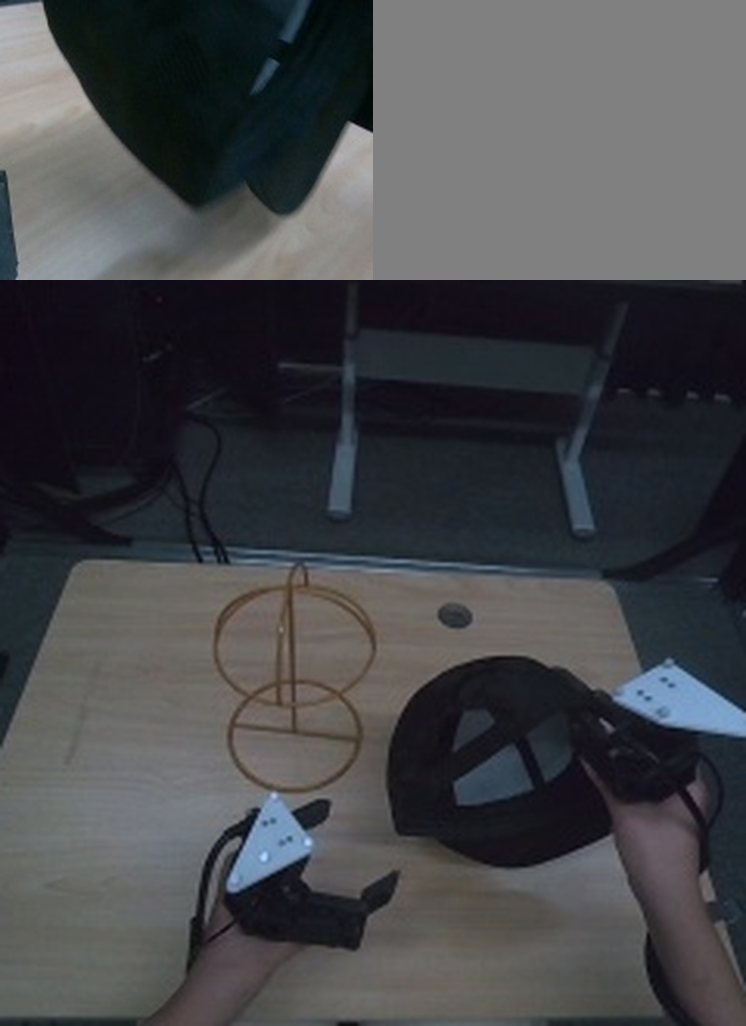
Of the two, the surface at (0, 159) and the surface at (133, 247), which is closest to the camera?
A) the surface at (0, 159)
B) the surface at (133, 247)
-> B) the surface at (133, 247)
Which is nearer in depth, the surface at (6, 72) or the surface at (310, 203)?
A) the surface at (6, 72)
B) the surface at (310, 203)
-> B) the surface at (310, 203)
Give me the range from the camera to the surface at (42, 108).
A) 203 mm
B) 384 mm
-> B) 384 mm
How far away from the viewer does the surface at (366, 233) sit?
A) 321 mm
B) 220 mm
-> A) 321 mm
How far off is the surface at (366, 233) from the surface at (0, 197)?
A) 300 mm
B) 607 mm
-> A) 300 mm
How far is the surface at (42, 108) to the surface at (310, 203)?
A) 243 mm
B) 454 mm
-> A) 243 mm
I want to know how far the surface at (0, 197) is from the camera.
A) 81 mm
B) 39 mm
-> A) 81 mm
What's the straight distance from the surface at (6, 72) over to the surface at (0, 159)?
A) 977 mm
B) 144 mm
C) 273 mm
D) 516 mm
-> B) 144 mm
